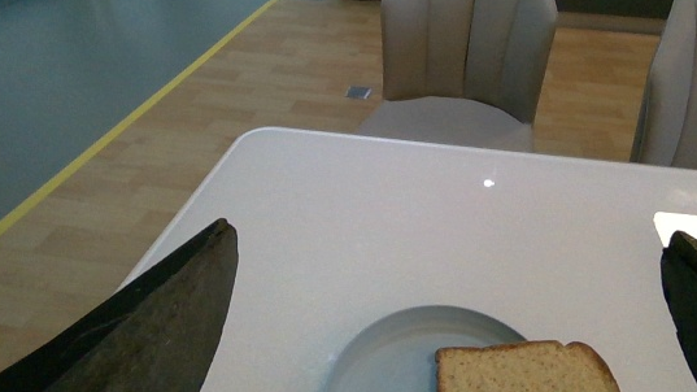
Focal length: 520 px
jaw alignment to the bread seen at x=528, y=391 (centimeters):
9.0 to the right, 30.0 down
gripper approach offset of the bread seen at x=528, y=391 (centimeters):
16.5
